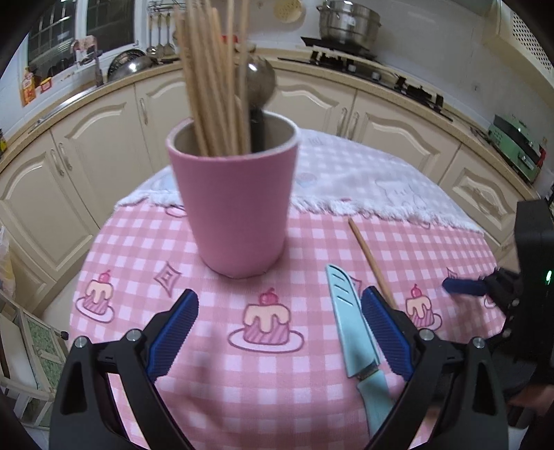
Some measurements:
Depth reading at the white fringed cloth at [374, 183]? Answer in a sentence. Its depth is about 277 millimetres.
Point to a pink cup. [239, 204]
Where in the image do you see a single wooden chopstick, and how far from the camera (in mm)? [372, 261], 192 millimetres
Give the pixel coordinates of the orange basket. There isn't an orange basket in this view.
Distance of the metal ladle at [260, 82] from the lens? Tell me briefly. 131 millimetres, roughly.
